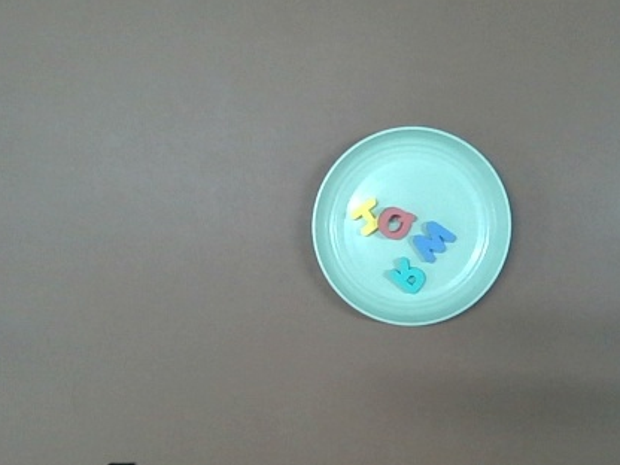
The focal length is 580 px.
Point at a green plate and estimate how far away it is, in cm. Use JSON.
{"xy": [419, 271], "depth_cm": 60.3}
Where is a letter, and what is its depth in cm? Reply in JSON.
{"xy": [428, 243], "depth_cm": 59.7}
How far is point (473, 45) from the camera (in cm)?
59.0
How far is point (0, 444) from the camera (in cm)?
64.2
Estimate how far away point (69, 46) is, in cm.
60.5
